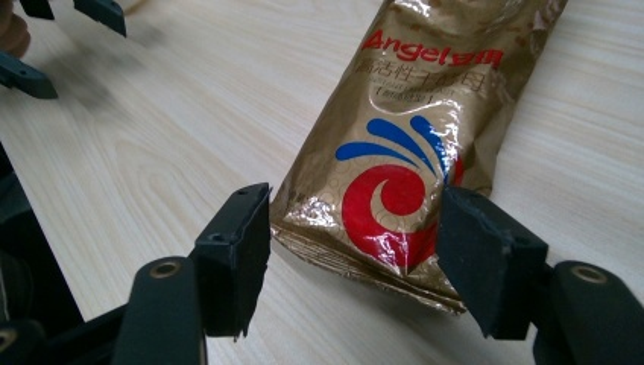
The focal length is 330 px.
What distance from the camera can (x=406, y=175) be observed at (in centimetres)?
12.8

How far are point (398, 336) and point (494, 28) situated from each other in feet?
0.455

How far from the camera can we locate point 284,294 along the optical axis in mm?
143

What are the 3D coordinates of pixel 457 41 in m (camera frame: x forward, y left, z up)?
(0.152, -0.063, 0.065)

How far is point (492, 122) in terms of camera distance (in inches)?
5.32

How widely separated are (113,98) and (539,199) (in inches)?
11.62

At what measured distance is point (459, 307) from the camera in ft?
0.369

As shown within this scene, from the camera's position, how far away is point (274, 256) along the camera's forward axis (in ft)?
0.503

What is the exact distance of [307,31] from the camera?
9.01 inches

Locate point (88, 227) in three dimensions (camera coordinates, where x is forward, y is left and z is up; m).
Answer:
(0.199, 0.141, -0.027)

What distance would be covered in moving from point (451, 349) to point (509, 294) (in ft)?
0.201

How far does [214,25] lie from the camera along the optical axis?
0.269 meters

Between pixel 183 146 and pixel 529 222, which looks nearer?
pixel 529 222

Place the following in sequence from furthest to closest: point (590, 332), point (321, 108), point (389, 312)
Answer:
1. point (321, 108)
2. point (389, 312)
3. point (590, 332)

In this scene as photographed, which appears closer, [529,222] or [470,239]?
[470,239]

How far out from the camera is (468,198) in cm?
8.5

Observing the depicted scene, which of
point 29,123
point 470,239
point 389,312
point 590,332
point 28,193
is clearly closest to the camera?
point 590,332

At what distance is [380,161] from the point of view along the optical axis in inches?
5.27

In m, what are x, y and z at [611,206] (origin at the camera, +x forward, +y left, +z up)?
(0.125, -0.110, -0.009)

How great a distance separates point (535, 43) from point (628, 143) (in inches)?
2.21

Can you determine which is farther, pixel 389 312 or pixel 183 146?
pixel 183 146

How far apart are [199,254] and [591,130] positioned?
0.539 ft

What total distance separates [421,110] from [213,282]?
4.21 inches
